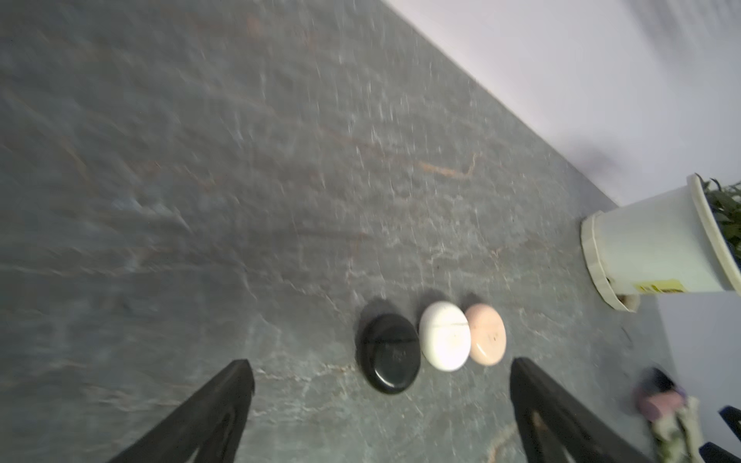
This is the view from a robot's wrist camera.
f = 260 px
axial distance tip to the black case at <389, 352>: 6 cm
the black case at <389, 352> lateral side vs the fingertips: right
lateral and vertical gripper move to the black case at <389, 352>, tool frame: right 1 cm, then down 6 cm
